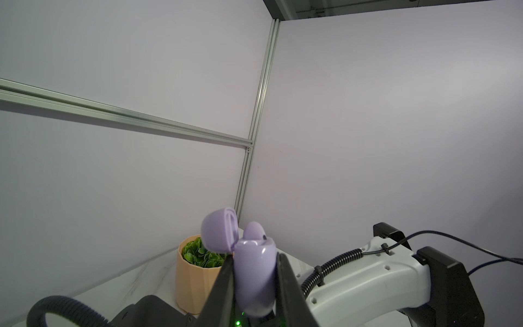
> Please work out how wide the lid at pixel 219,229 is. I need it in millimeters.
~19 millimeters
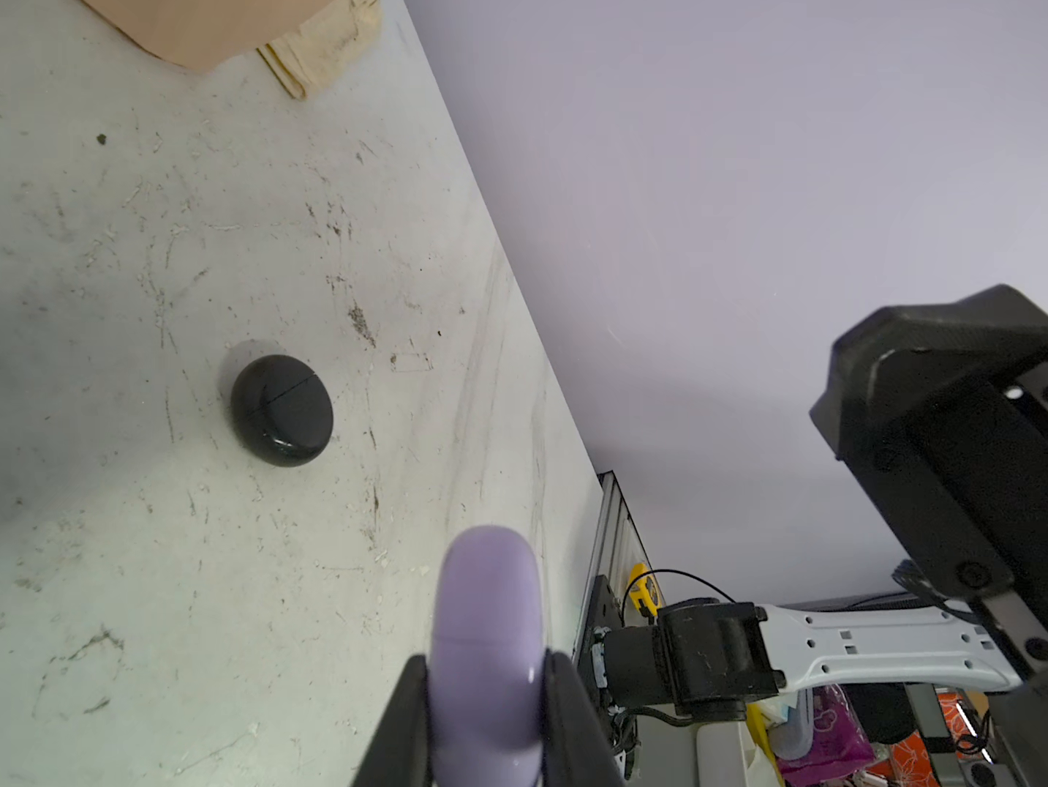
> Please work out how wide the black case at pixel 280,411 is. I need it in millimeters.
~44 millimeters
